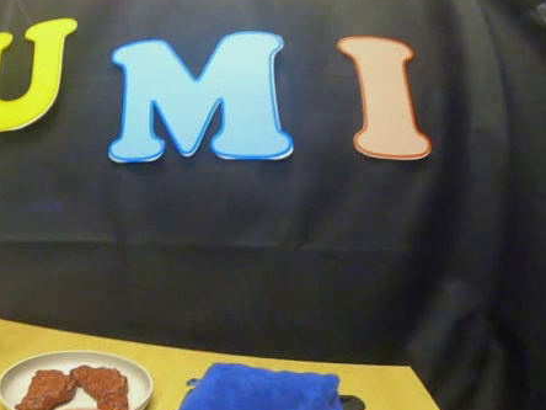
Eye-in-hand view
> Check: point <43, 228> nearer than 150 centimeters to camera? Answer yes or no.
Yes.
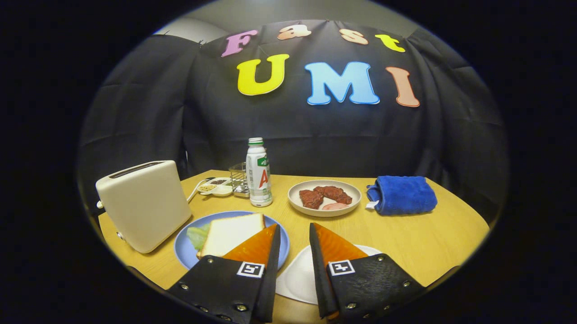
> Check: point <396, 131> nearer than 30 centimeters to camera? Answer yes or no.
No.
